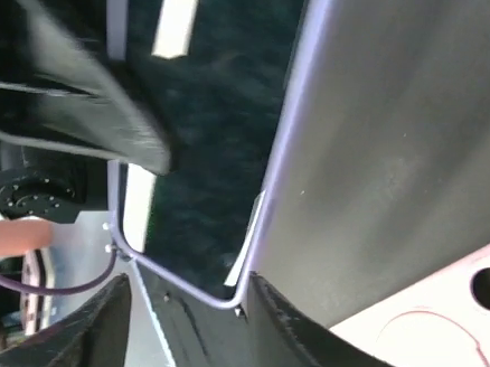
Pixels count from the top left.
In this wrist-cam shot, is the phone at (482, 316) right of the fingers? Yep
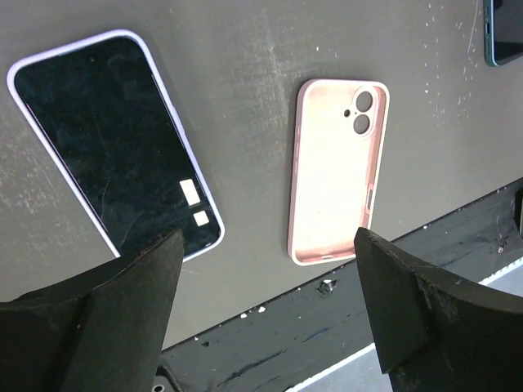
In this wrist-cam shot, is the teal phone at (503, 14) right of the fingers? Yep
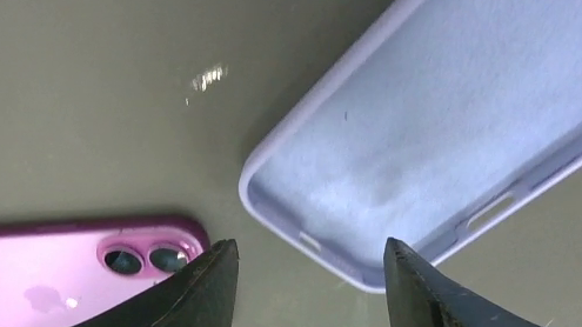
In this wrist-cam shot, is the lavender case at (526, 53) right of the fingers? Yep
